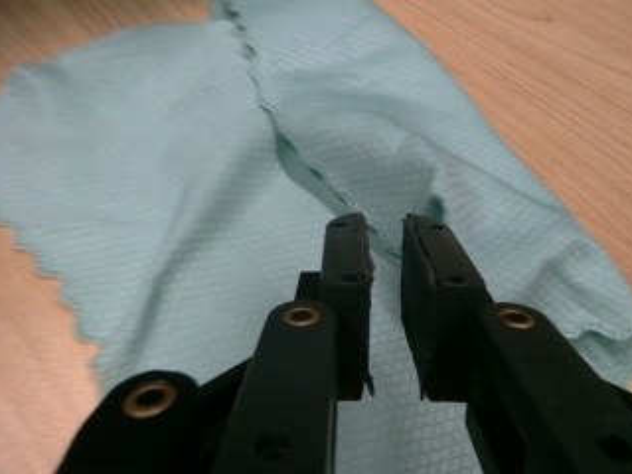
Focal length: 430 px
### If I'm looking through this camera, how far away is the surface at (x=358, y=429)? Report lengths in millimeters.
Roughly 99 mm.

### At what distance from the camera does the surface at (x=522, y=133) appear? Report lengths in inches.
6.8 in, roughly.

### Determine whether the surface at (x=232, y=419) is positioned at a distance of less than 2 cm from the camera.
no

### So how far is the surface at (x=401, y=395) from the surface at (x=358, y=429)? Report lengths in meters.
That's roughly 0.013 m.

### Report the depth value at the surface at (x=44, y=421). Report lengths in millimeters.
The surface at (x=44, y=421) sits about 122 mm away.

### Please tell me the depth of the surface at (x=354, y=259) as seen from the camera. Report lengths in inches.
Its depth is about 3.3 in.

